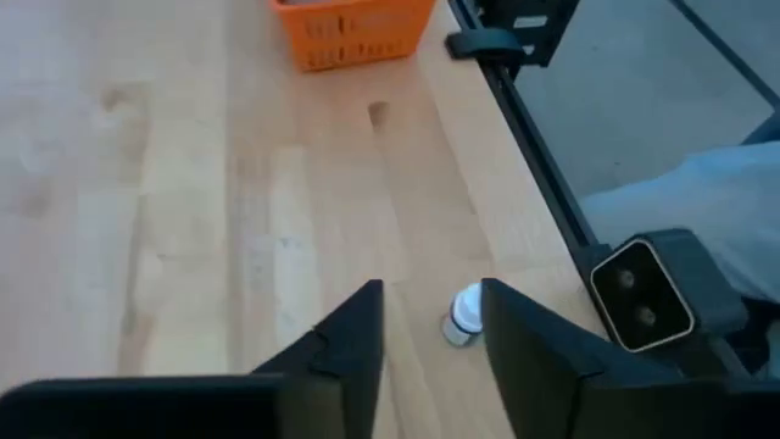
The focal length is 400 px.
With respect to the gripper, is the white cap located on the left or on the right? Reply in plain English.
Right, no doubt.

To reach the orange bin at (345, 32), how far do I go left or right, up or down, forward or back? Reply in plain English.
4 cm to the left, 9 cm up and 19 cm forward to reach the orange bin.

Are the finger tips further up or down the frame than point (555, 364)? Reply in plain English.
The finger tips are further up in the frame.

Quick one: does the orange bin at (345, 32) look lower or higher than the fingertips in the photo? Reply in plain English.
The orange bin at (345, 32) is higher in the photo.

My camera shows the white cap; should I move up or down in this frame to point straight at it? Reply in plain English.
Should be down.

